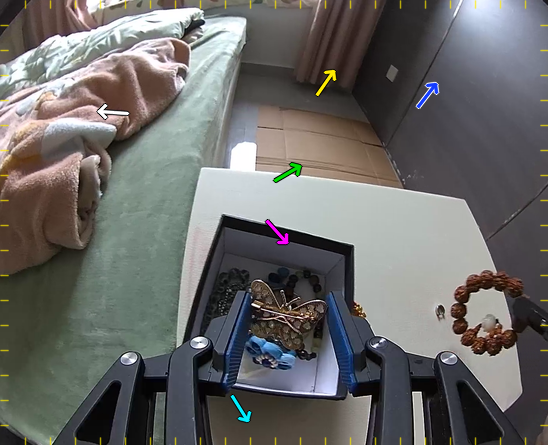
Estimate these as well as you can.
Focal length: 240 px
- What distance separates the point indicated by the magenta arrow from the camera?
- It's about 18.5 cm away.
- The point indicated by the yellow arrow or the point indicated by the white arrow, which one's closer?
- The point indicated by the white arrow is closest.
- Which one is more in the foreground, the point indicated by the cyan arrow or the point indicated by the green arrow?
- The point indicated by the cyan arrow is in front.
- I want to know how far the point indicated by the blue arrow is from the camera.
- 73.5 cm from the camera.
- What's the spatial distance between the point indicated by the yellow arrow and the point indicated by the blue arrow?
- 76.0 cm
